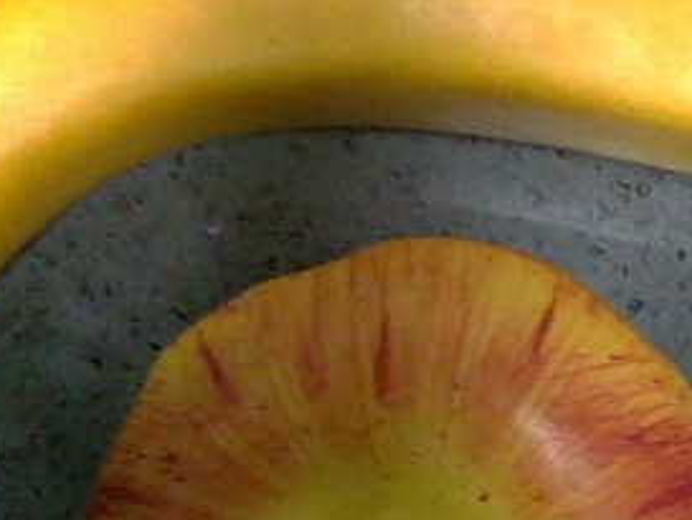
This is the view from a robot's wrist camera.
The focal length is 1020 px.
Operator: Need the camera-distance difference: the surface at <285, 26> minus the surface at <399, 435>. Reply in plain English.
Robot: Relative to the surface at <399, 435>, the surface at <285, 26> is further back by 1.7 inches.
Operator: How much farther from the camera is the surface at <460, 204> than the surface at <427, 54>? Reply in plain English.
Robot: Relative to the surface at <427, 54>, the surface at <460, 204> is further back by 1.1 inches.
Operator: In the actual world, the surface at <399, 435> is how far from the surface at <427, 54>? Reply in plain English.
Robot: Straight-line distance, the surface at <399, 435> to the surface at <427, 54>: 2.4 inches.
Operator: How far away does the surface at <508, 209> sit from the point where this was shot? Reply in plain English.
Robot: The estimated depth of the surface at <508, 209> from the camera is 6.5 inches.
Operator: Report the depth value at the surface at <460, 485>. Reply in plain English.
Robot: The camera's distance to the surface at <460, 485> comes out to 3.6 inches.
